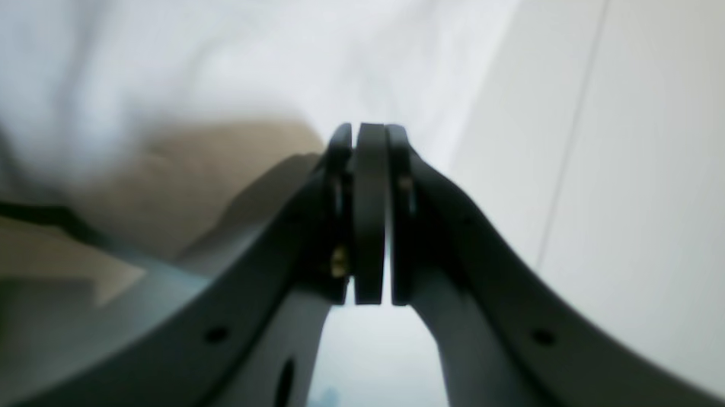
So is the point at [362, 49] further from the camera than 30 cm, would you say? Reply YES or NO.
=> NO
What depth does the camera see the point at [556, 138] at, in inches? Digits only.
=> 10.1
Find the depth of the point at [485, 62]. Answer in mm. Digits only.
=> 229
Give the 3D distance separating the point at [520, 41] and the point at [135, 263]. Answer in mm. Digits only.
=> 235
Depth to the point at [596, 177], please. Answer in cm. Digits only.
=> 27.2
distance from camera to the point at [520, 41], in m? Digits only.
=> 0.246
